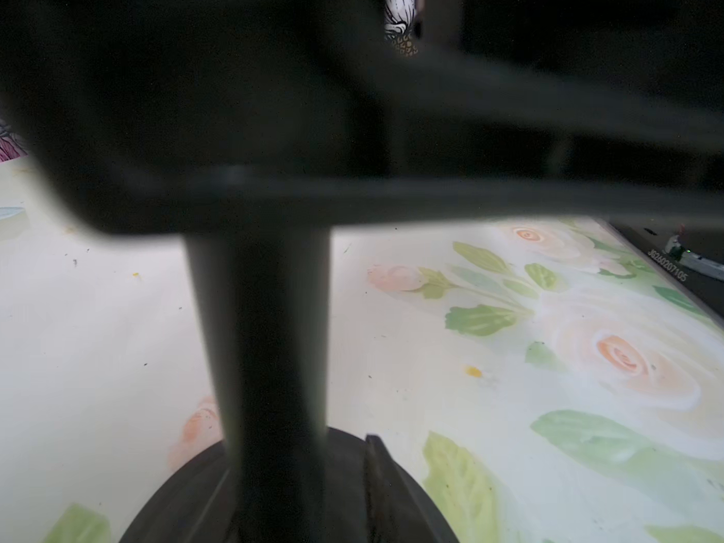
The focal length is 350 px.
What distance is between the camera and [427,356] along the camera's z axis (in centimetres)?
20.4

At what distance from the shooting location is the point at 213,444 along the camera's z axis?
0.463ft

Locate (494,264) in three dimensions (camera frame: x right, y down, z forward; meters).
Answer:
(0.106, -0.007, 0.301)

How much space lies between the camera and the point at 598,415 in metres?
0.187

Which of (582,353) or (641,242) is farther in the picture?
(641,242)

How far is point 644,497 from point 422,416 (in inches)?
3.38

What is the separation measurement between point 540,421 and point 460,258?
14.7 centimetres

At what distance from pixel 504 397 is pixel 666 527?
2.52 inches

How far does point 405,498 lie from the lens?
0.074m

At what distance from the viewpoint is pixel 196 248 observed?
45 mm

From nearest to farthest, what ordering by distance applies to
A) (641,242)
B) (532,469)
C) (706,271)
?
(532,469), (706,271), (641,242)

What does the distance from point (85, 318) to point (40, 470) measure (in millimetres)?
91

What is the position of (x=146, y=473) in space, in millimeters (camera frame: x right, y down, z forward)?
(-85, 74, 128)

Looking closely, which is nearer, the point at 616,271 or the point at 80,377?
the point at 80,377

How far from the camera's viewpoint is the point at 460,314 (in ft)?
0.786

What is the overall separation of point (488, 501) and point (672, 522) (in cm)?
6.8

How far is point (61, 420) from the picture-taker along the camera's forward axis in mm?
139

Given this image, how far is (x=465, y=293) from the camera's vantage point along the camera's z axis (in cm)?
26.0

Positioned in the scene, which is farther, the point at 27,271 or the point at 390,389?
the point at 27,271

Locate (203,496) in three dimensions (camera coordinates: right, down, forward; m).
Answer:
(-0.058, 0.077, 0.123)

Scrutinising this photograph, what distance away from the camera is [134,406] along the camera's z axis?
15.0 centimetres

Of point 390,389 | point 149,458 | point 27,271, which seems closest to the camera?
point 149,458

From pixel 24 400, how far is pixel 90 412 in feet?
0.110
